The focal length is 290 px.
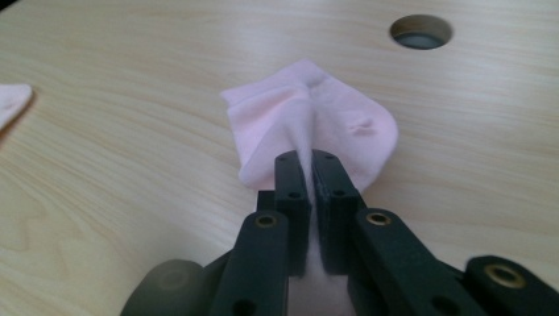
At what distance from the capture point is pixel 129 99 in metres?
0.235

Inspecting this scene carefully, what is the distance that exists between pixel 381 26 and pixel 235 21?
135 millimetres

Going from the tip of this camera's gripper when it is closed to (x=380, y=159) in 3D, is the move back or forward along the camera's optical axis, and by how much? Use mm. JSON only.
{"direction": "forward", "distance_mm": 44}

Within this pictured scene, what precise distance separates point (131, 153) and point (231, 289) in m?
0.183

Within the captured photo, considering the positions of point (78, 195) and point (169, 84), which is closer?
point (78, 195)

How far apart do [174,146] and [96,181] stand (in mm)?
56

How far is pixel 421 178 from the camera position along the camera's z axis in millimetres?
161

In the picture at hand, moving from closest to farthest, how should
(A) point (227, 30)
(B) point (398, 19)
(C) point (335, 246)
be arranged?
(C) point (335, 246)
(B) point (398, 19)
(A) point (227, 30)

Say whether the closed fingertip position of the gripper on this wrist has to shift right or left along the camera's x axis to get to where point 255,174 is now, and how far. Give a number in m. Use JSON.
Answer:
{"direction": "left", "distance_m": 0.022}

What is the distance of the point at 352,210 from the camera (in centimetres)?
7.9

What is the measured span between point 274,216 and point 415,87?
17.2cm

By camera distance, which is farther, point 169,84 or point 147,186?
point 169,84

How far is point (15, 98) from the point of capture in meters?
0.258

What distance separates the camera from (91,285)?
15.4 centimetres

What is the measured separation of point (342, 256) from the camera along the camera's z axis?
0.082 meters

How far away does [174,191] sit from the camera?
0.591 feet

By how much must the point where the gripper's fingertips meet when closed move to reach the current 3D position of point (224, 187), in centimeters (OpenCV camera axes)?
(-4.2, 1.2, 6.4)

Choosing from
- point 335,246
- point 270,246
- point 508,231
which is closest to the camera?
point 270,246

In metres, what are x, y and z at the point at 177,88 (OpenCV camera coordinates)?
(-0.083, -0.056, 0.234)

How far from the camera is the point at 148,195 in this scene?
181 millimetres

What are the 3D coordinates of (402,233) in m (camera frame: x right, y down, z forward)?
(0.028, 0.018, 0.066)

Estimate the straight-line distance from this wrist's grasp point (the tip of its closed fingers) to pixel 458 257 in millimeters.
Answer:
91

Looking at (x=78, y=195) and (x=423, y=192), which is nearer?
(x=423, y=192)

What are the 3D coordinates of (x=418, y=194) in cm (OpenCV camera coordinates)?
(7.6, 2.0, 15.7)

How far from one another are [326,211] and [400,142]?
116 millimetres

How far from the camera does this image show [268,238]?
0.063 metres

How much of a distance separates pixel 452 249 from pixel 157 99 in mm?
224
